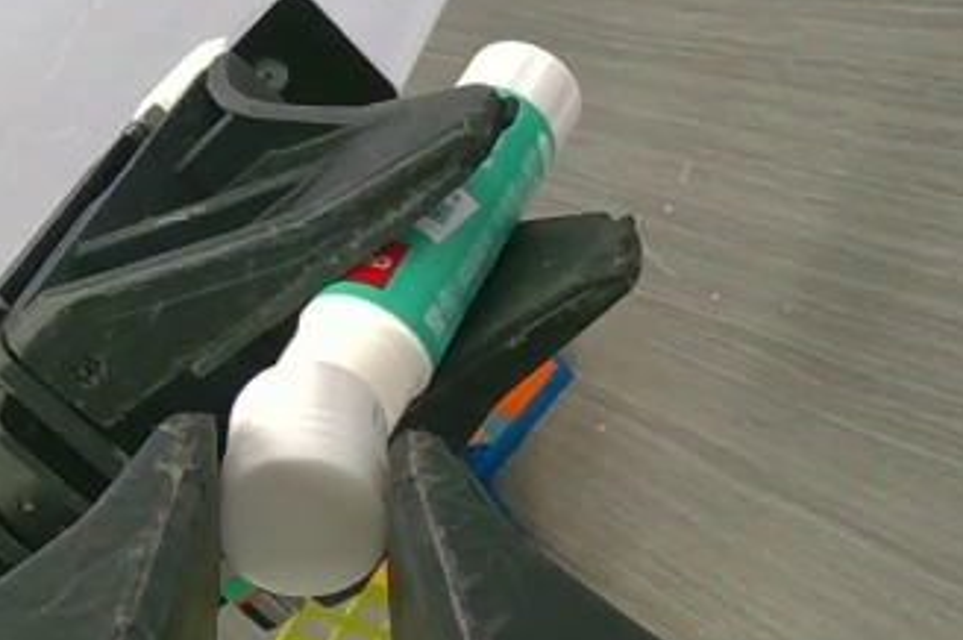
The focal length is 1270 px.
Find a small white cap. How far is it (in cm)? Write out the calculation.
Location: (306, 438)
Opposite edges: (299, 595), (308, 363)
Apparent size = sqrt((308 - 299)^2 + (595 - 363)^2) = 232 px
Actual size: about 2.6 cm
Distance = focal length * actual size / apparent size = 1270 * 2.6 / 232 = 14.2 cm
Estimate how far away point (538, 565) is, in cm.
9.9
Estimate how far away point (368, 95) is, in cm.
31.1
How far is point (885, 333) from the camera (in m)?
0.454
